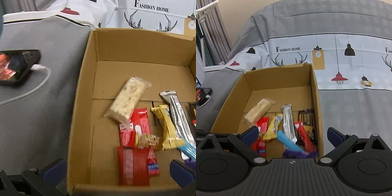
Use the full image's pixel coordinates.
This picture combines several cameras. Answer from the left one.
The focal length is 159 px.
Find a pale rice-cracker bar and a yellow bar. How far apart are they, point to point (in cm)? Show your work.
Pale rice-cracker bar: pixel (127, 100), depth: about 30.2 cm
Yellow bar: pixel (168, 129), depth: about 26.3 cm
Gap in the image plane: about 8.6 cm
Depth gap = 30.2 - 26.3 = 3.9 cm
Distance = sqrt(gap in the image plane^2 + depth gap^2) = sqrt(8.6^2 + 3.9^2) = 9.4 cm
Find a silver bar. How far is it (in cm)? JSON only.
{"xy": [180, 116], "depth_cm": 31.2}
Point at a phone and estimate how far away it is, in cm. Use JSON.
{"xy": [6, 68], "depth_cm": 19.4}
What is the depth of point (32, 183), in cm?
7.1
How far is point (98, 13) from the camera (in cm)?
37.9
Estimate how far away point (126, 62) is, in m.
0.405
